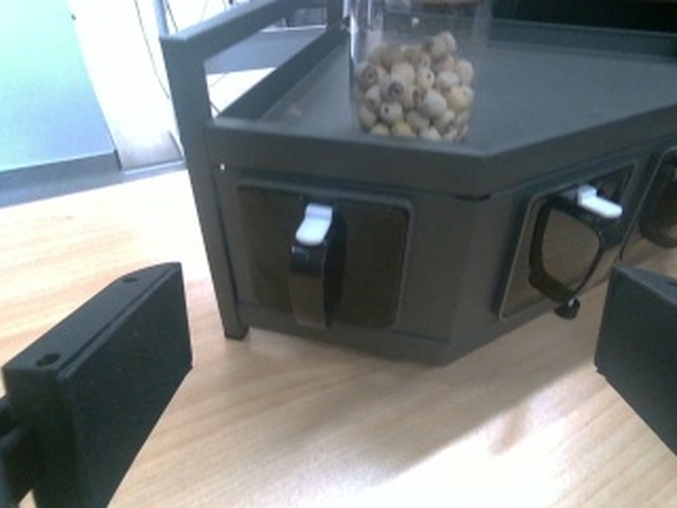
Depth-wise, how much farther is the surface at [242, 200] than the surface at [94, 356]? No need to be exact.
6 inches
Tell me the distance from the viewpoint to the surface at [445, 307].
A: 19 inches
B: 9 inches
B
What's the straight distance from the surface at [445, 307] over to the surface at [94, 356]?
A: 13 inches
B: 23 inches
C: 42 inches
D: 7 inches
D
From the viewpoint of this shot, is the surface at [331, 261] under 4 inches away?
A: Yes
B: No
B
Q: distance between the surface at [7, 149] and the surface at [591, 449]?
A: 110 inches
B: 69 inches
B
